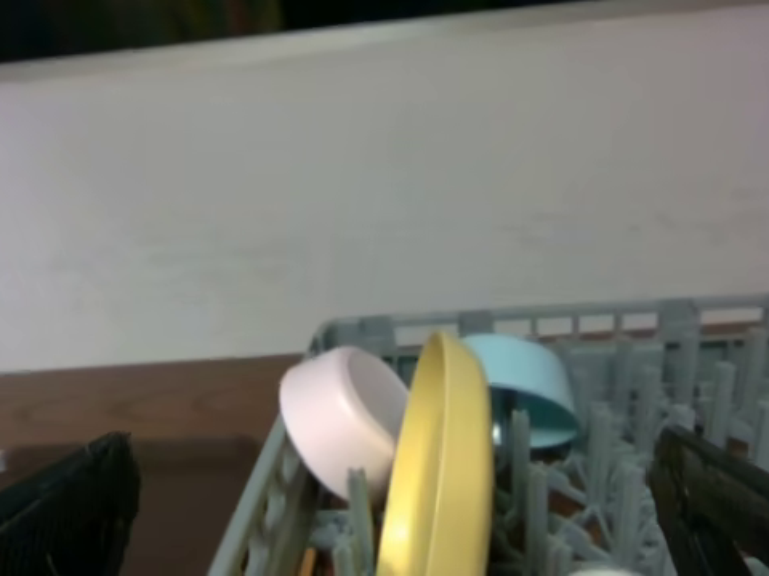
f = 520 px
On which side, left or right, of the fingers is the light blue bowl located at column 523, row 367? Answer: Right.
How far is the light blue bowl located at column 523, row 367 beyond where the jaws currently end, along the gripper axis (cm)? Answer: 22.8 centimeters.
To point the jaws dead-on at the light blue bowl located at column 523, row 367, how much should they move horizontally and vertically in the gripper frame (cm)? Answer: Right by 9.3 centimeters, down by 12.6 centimeters.
